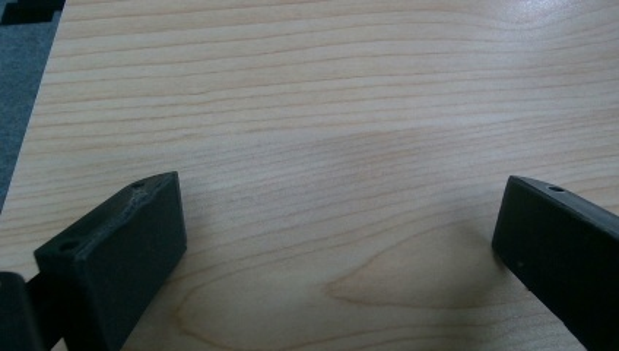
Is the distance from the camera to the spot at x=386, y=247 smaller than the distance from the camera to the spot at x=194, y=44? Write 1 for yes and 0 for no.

1

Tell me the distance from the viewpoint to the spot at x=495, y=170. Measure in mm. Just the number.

106

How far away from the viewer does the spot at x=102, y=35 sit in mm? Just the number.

132

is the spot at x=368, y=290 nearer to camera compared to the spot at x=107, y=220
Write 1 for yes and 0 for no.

0

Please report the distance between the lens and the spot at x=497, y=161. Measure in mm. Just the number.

107

